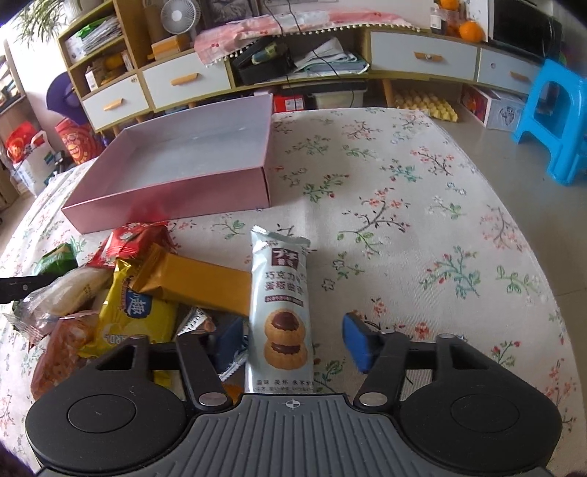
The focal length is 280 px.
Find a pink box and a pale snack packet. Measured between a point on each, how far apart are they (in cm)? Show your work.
Pink box: at (198, 161), depth ≈ 31.8 cm
Pale snack packet: at (280, 366), depth ≈ 12.9 cm
Offset across the image ≈ 20.6 cm
Depth offset = 31.8 - 12.9 = 18.9 cm
Total distance = sqrt(offset across the image^2 + depth offset^2) = sqrt(20.6^2 + 18.9^2) = 28.0 cm
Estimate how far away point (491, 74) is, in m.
0.731
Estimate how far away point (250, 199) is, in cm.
23.7
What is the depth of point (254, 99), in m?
0.335
